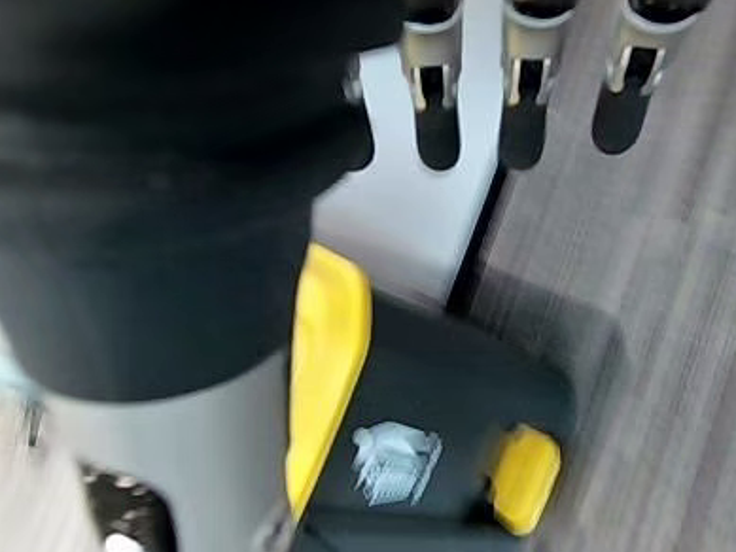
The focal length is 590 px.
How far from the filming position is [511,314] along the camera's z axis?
2.671ft

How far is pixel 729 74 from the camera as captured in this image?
2.206 feet

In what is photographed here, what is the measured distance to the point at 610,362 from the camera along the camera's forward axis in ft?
2.223

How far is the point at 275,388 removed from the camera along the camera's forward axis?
75 mm

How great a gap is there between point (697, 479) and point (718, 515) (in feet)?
0.120

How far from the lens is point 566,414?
2.263 ft

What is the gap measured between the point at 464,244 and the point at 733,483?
0.495 meters

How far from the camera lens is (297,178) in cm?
5.9

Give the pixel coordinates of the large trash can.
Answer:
[420,437]

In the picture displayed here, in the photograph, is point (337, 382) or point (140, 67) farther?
point (337, 382)

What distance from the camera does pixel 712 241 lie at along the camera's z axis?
0.629 m

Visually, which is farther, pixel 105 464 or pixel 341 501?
pixel 341 501

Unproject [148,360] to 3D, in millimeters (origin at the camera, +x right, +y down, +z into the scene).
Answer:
(-23, 9, 64)

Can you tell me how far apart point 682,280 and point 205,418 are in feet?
2.245

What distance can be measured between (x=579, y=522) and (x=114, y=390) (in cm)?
69.1

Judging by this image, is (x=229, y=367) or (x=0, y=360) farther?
(x=0, y=360)

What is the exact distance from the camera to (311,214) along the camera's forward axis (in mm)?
66

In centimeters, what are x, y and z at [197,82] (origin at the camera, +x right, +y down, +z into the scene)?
(-1.4, -1.6, 5.0)
